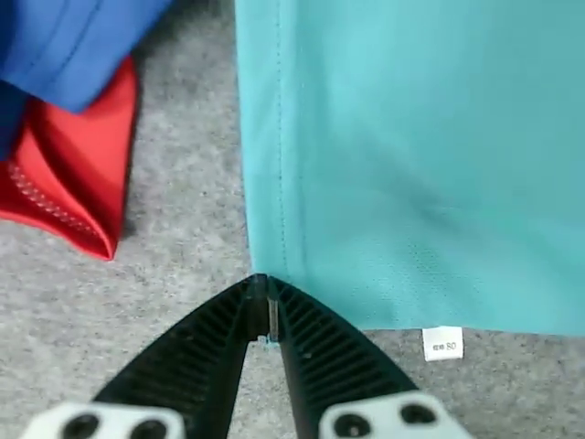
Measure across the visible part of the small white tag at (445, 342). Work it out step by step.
Physical span: about 1.6 cm
Endpoints: (423, 345), (463, 341)
Apparent span = sqrt((463 - 423)^2 + (345 - 341)^2) = 40 px
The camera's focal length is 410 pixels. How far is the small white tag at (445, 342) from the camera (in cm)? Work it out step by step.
Distance from the camera = focal length * physical span / apparent span = 410 * 1.6 / 40 = 16.4 cm
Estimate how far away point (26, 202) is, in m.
0.13
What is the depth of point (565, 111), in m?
0.13
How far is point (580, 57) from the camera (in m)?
0.13
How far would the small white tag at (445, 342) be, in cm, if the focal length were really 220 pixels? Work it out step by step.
Distance from the camera = focal length * physical span / apparent span = 220 * 1.6 / 40 = 8.8 cm
